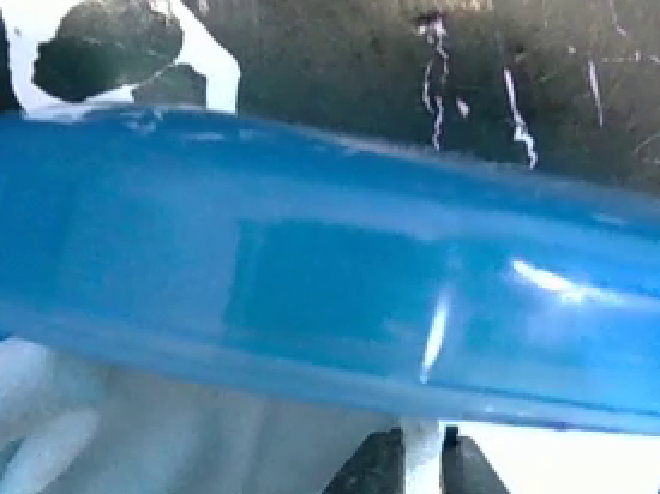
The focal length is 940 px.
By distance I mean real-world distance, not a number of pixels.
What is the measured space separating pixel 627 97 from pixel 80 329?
99 mm

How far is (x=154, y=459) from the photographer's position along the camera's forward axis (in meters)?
0.126

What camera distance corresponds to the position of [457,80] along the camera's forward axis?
0.137m

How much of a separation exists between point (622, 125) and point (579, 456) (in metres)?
0.056

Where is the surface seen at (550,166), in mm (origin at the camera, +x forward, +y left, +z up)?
(148, -35, 13)

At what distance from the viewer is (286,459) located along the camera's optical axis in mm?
134

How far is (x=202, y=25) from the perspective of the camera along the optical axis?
4.75 inches

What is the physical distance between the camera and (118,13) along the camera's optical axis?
0.382 ft

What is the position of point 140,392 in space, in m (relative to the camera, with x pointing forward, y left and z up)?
(0.122, 0.024, -0.019)

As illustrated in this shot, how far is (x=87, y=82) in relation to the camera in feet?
0.385

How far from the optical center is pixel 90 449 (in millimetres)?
122

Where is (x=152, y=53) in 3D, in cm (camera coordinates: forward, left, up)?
(11.9, 2.1, 2.3)

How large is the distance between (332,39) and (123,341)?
0.058 meters

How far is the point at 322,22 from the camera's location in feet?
0.415

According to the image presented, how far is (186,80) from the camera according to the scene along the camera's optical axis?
4.79 inches
